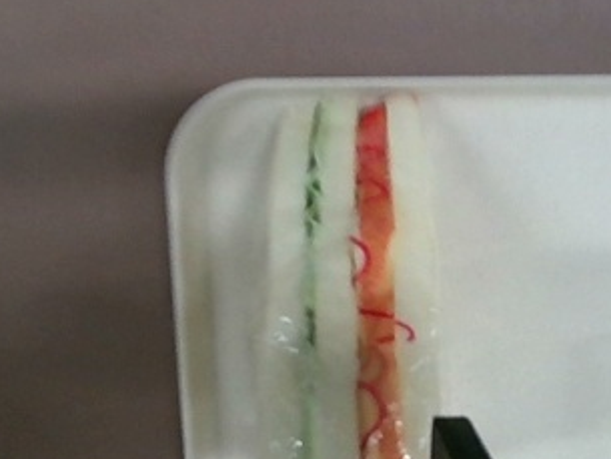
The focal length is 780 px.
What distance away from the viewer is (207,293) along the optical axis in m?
0.301

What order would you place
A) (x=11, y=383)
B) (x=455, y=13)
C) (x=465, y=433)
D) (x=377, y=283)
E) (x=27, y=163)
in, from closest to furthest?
1. (x=465, y=433)
2. (x=377, y=283)
3. (x=455, y=13)
4. (x=27, y=163)
5. (x=11, y=383)

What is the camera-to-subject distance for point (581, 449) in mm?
306

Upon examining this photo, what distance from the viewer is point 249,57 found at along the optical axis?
0.276 metres

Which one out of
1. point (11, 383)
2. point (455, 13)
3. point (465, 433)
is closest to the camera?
point (465, 433)

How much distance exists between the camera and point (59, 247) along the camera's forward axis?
11.94 inches

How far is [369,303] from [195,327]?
0.296 ft

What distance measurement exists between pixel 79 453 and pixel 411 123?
7.64 inches

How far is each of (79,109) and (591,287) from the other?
0.658ft

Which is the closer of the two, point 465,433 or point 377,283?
point 465,433

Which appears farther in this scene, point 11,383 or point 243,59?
point 11,383

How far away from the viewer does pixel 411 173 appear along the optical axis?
10.22 inches

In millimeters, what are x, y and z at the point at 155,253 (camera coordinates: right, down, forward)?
(-58, 9, 300)

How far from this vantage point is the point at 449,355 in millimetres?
300

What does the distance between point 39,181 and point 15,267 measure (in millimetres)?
37

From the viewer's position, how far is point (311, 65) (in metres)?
0.274

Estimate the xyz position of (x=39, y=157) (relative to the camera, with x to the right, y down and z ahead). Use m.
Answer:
(-0.101, -0.028, 0.293)

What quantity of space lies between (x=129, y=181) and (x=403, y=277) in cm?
11.4

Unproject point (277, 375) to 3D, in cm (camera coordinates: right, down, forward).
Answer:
(-0.9, 4.5, 24.7)

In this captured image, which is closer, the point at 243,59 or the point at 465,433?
the point at 465,433

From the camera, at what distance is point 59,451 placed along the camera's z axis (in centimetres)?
32.9

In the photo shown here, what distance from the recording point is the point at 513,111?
271 mm

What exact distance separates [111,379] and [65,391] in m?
0.021
